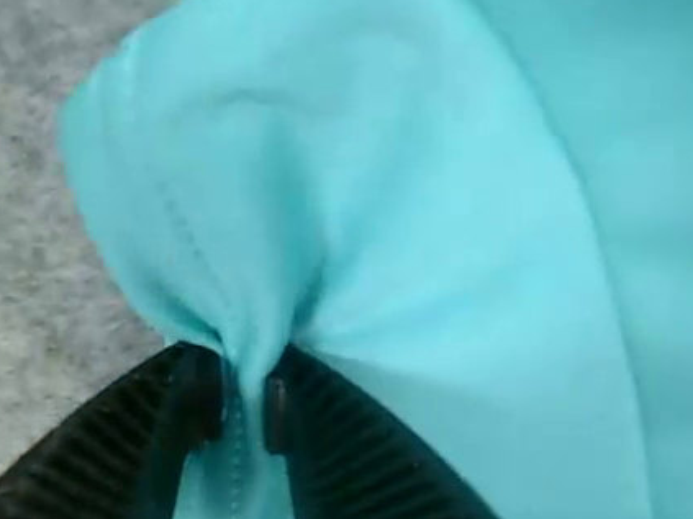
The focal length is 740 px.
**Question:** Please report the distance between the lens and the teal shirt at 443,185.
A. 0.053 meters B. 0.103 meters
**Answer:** B

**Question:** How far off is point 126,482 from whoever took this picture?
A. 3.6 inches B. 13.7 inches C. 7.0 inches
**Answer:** A

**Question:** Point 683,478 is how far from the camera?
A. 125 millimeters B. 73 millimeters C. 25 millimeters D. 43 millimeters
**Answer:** A

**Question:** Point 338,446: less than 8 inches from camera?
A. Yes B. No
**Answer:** A

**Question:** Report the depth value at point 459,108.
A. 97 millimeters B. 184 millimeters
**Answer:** A

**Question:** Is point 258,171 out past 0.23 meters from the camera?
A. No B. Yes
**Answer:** A

